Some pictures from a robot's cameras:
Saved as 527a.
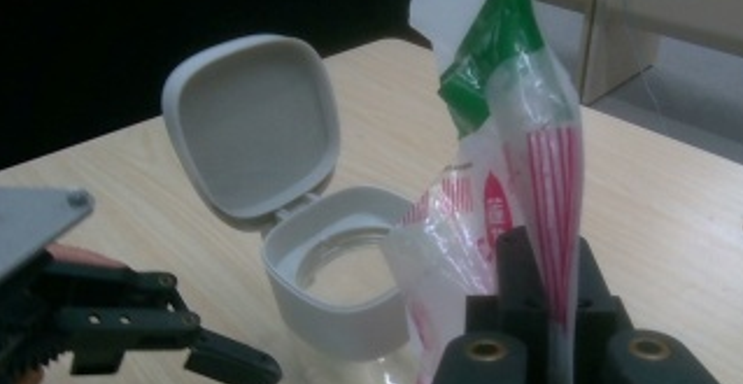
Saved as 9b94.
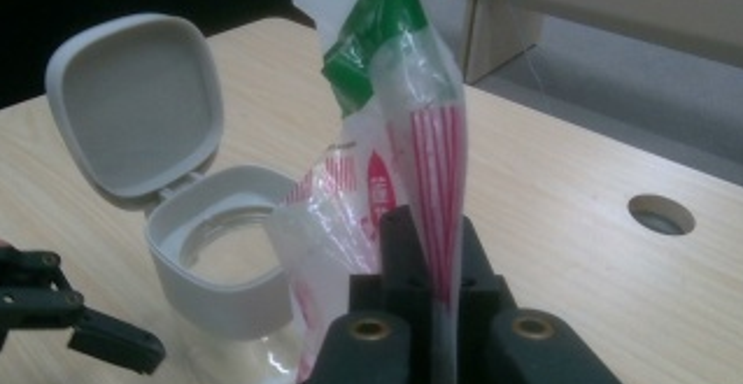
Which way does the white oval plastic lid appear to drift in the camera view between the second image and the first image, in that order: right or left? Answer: Right
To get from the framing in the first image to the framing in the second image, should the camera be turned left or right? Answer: Right
